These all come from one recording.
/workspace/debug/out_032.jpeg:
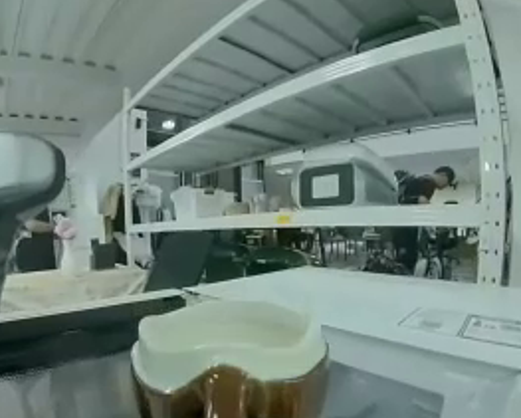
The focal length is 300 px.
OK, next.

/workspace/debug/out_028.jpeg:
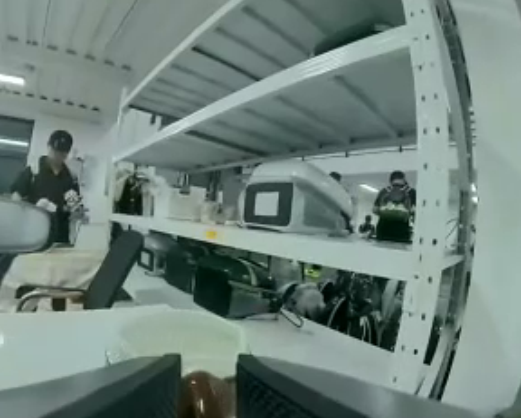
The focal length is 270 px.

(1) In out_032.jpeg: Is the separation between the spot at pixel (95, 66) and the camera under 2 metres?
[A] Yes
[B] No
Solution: [B]
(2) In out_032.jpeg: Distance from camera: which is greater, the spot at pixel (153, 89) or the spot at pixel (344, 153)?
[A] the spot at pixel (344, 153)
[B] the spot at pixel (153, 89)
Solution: [B]
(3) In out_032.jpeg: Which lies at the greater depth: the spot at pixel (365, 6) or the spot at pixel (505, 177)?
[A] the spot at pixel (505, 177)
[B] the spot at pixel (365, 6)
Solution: [B]
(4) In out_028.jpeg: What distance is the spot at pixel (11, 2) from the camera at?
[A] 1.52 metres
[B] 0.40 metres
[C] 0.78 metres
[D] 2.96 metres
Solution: [A]
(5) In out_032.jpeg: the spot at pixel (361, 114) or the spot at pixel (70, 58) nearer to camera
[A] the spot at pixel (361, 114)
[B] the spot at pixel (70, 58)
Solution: [A]
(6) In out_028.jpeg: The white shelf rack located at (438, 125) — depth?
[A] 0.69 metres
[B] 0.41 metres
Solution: [B]
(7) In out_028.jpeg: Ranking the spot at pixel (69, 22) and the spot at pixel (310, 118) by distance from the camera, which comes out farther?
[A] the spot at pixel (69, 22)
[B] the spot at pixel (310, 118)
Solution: [A]
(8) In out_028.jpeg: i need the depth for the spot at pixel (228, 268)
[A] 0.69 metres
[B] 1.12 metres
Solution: [B]
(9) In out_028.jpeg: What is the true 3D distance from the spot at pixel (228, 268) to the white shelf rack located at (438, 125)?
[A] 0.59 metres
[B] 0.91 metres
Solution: [B]
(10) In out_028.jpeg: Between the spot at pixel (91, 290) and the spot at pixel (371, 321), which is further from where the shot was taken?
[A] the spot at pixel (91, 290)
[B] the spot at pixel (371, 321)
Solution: [B]
